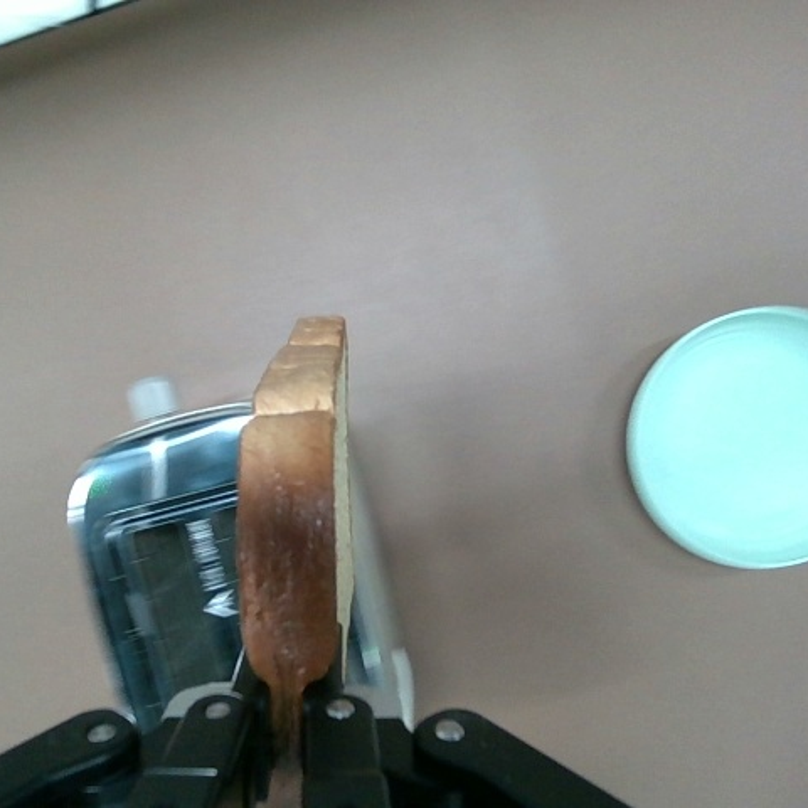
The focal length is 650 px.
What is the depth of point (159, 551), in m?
0.379
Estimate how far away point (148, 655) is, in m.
0.373
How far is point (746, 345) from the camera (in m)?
0.506
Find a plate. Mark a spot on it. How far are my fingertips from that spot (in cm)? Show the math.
Where the fingertips would meet: at (294, 658), depth ≈ 16.4 cm
Plate: at (746, 436), depth ≈ 50.9 cm
Ahead = object depth - fingertip depth = 50.9 - 16.4 = 34.5 cm
Right of the fingertips ≈ 33.4 cm
Down from the fingertips ≈ -4.2 cm
Total distance = √(ahead² + right² + down²) = √(34.5² + 33.4² + (-4.2)²) = 48.2 cm
